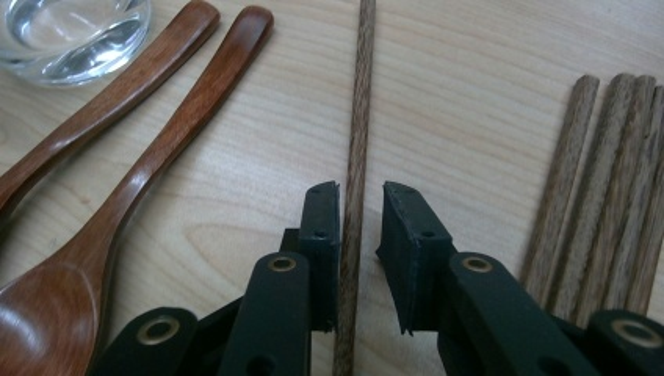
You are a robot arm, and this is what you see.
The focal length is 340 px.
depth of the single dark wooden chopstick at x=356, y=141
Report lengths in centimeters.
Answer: around 12.9 cm
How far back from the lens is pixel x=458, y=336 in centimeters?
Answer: around 6.5 cm
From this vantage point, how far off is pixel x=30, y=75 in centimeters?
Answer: around 13.1 cm
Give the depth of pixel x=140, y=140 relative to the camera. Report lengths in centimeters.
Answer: around 12.9 cm
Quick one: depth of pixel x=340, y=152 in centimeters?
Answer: around 12.8 cm
